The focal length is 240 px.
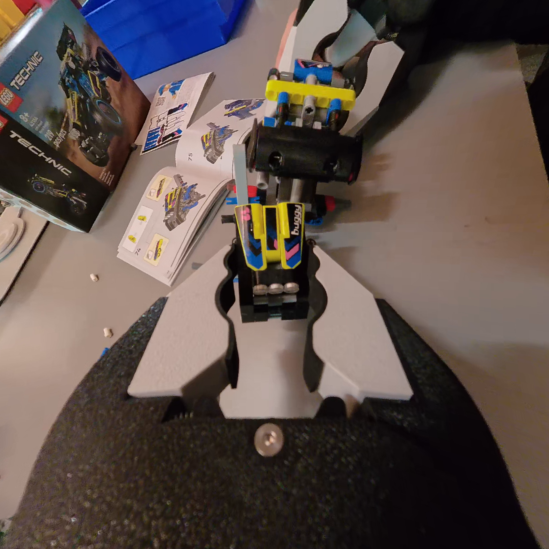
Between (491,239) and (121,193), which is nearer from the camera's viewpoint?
(491,239)

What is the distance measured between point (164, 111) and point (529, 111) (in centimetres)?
43.6

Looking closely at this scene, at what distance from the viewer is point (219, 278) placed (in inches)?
4.12

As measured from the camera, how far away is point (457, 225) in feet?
0.563

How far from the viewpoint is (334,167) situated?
14.2 cm

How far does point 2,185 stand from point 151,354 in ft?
1.049

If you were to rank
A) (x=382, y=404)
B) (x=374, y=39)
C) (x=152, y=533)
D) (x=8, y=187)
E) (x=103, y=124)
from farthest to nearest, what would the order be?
1. (x=103, y=124)
2. (x=8, y=187)
3. (x=374, y=39)
4. (x=382, y=404)
5. (x=152, y=533)

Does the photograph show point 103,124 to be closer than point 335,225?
No

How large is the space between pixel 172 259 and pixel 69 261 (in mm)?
182

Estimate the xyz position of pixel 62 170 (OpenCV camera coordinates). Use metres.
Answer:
(-0.257, -0.125, 0.289)

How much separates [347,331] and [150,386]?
60mm

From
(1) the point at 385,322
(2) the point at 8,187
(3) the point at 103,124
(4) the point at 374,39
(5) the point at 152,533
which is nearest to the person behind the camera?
(5) the point at 152,533

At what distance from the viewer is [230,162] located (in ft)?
0.871

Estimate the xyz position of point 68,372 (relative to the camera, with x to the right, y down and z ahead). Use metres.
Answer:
(-0.208, 0.099, 0.243)

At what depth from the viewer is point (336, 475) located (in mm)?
46

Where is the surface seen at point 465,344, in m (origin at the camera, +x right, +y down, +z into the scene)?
(0.113, 0.041, 0.145)

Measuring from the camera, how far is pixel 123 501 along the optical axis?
0.042 meters

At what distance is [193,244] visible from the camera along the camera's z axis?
0.250m

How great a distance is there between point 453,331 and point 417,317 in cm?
2.0

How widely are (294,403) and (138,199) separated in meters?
0.312

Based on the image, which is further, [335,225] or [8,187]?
[8,187]

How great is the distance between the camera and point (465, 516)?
41 millimetres

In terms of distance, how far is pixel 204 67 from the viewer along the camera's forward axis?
0.405 metres
